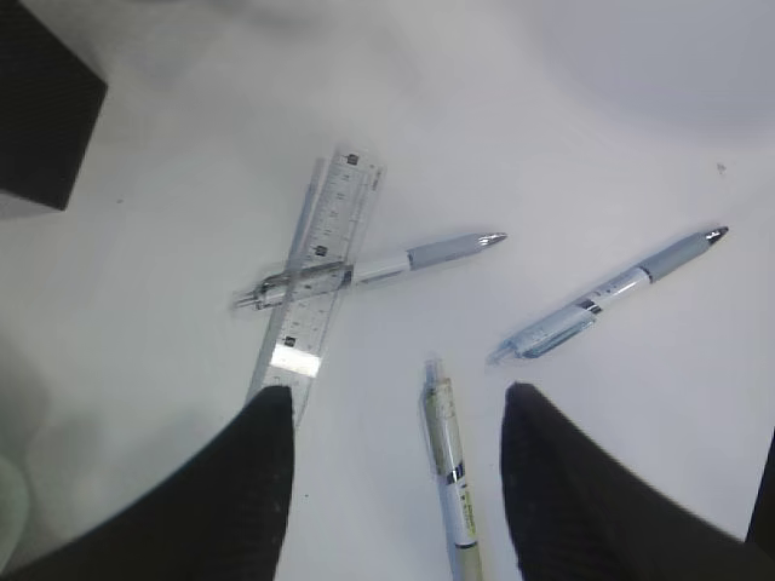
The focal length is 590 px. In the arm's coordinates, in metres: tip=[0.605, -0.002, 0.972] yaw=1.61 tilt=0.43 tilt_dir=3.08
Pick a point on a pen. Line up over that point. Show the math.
Pen: pixel (547, 333)
Spot straight below the gripper: (377, 351)
Offset right in the picture ≈ 0.091 m
Offset up in the picture ≈ 0.010 m
Picture right, in the arm's axes = (cos(yaw), sin(yaw)) = (cos(1.61), sin(1.61)) = (-0.039, 0.999)
Picture up, in the arm's axes = (-sin(yaw), cos(yaw)) = (-0.999, -0.039)
Move = offset right × picture right + offset up × picture up = 0.091 × (-0.039, 0.999) + 0.010 × (-0.999, -0.039) = (-0.014, 0.091) m
New position = tip + move = (0.605, -0.002) + (-0.014, 0.091) = (0.591, 0.089) m
Length of the move = √((-0.014)² + 0.091²) = 0.092 m
Lined up before the move (within 0.02 m)? 0.092 ≥ 0.02, so no
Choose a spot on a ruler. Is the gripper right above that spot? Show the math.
Ruler: pixel (343, 190)
Spot straight below the gripper: (377, 351)
Offset right in the picture ≈ -0.020 m
Offset up in the picture ≈ 0.087 m
Picture right, in the arm's axes = (cos(yaw), sin(yaw)) = (cos(1.61), sin(1.61)) = (-0.039, 0.999)
Picture up, in the arm's axes = (-sin(yaw), cos(yaw)) = (-0.999, -0.039)
Move = offset right × picture right + offset up × picture up = -0.020 × (-0.039, 0.999) + 0.087 × (-0.999, -0.039) = (-0.086, -0.023) m
New position = tip + move = (0.605, -0.002) + (-0.086, -0.023) = (0.519, -0.025) m
Length of the move = √((-0.086)² + (-0.023)²) = 0.089 m
Lined up (within 0.02 m)? 0.089 ≥ 0.02, so no
